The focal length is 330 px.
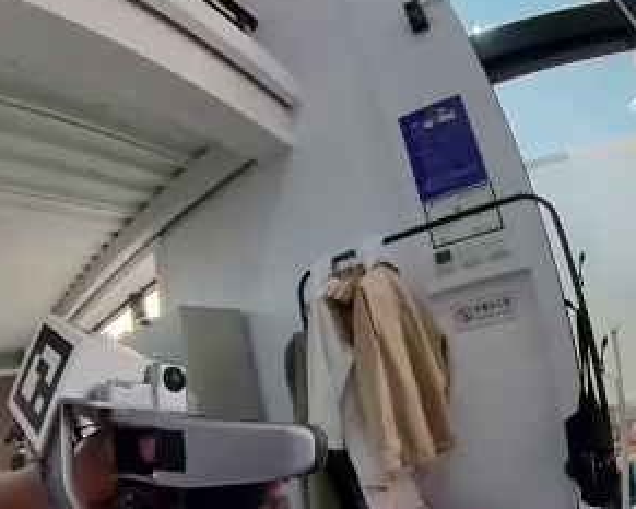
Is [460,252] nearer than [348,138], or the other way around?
[460,252]

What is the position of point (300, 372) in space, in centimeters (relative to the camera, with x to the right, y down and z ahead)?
(-8.5, 47.9, 132.2)

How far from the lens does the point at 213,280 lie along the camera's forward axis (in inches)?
84.42

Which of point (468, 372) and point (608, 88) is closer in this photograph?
point (468, 372)

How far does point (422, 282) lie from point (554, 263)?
53.5 centimetres

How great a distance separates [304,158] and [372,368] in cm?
131.8

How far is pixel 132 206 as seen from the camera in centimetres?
260.6

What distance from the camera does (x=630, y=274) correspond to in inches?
44.81

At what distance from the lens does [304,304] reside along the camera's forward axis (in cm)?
143.9

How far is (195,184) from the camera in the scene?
2.291 metres

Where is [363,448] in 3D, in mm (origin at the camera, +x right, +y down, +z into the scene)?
(123, 587, 882)

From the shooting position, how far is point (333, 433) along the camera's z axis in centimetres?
91.6

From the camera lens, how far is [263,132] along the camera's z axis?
6.053 ft

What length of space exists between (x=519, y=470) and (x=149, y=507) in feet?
4.510

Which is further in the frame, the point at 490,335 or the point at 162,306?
the point at 162,306

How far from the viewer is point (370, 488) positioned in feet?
3.027

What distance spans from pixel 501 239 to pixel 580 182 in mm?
671

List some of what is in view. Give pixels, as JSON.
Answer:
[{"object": "coat rack", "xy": [571, 280]}]
